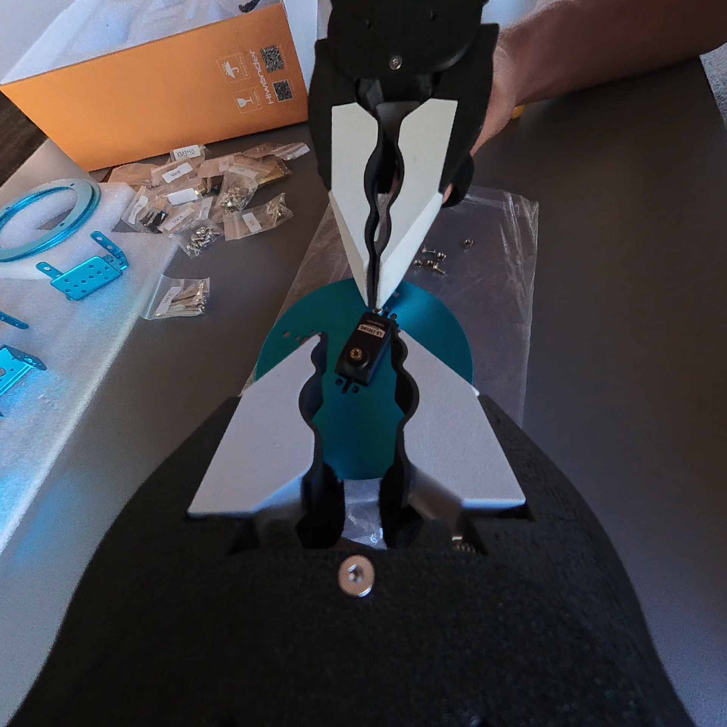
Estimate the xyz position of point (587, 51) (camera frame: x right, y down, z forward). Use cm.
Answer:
(18.3, -25.5, 24.9)

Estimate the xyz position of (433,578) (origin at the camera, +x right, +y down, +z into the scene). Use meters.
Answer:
(0.011, 0.035, 0.049)

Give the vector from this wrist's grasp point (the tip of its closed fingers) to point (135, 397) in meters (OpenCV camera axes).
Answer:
(-0.164, 0.039, 0.067)

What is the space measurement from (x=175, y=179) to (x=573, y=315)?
379 millimetres

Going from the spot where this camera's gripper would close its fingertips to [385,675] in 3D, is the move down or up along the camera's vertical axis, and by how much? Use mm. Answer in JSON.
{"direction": "down", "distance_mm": 55}

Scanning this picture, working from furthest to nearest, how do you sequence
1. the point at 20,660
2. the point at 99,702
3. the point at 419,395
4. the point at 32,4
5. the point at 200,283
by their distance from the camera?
1. the point at 32,4
2. the point at 200,283
3. the point at 20,660
4. the point at 419,395
5. the point at 99,702

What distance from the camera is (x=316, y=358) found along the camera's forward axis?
0.386 ft

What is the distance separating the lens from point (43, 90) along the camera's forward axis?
0.957 feet

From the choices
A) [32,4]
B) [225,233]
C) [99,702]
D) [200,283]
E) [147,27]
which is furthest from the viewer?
[32,4]

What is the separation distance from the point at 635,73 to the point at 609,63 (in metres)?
0.042

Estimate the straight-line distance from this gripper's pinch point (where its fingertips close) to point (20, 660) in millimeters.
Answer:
251

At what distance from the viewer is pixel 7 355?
22.8cm

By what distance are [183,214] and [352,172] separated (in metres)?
0.205

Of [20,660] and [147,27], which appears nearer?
[20,660]

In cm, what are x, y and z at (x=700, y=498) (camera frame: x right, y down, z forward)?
(16.2, 6.5, 14.7)

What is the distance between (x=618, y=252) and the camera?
0.685ft

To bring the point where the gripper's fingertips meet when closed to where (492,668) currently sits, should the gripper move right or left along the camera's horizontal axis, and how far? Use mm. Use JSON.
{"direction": "right", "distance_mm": 17}

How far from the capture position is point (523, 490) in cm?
6.7

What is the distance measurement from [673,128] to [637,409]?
0.826ft

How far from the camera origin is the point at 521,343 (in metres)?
0.192

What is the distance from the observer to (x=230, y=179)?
29.7 cm

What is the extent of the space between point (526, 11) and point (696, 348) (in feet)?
1.470

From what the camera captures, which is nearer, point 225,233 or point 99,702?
point 99,702

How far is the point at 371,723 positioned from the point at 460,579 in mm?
21

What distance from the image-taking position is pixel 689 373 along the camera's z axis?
17.0cm

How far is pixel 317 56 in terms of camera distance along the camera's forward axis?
15.6 cm

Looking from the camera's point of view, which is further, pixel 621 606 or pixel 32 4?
pixel 32 4
